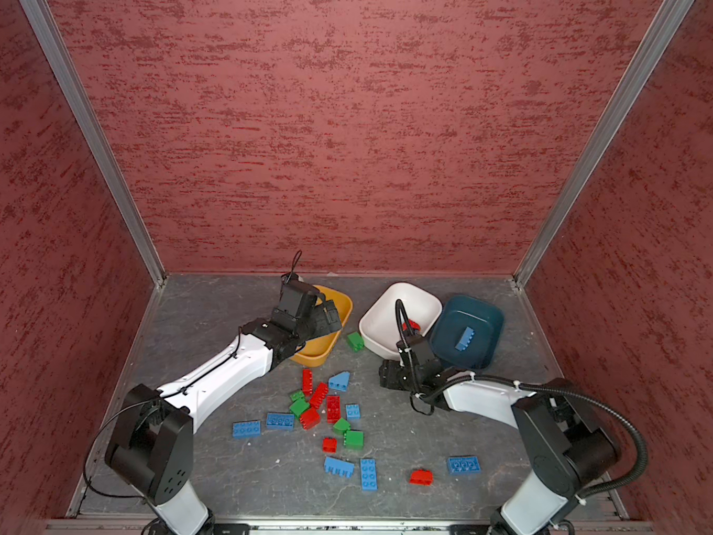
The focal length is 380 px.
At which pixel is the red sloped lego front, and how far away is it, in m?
(424, 477), 0.837 m
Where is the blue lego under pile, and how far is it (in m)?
(276, 421), 0.912 m
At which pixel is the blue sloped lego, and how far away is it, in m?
(340, 382), 0.970 m
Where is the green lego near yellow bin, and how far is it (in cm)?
(355, 340), 105.1 cm
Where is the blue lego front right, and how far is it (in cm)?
(457, 465), 84.4 cm
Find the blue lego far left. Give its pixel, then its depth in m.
(241, 429), 0.901 m
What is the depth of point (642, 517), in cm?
80.8
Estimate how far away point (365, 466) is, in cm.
84.8
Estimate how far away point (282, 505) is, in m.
0.811
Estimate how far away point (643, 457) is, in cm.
43.4
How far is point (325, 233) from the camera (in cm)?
113.8
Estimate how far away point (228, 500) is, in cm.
81.8
